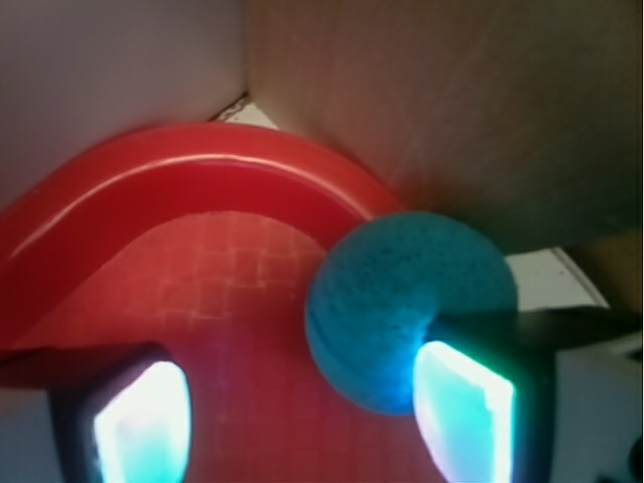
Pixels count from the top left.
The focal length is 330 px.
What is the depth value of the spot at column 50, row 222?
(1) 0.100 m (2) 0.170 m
(1)
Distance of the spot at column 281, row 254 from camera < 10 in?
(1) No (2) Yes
(2)
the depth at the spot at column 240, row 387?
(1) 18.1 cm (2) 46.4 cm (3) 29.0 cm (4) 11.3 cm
(4)
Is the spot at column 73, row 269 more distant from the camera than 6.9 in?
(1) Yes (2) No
(2)
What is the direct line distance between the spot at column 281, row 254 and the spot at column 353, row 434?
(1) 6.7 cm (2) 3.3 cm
(1)
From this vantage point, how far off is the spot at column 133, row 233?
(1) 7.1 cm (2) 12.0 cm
(2)
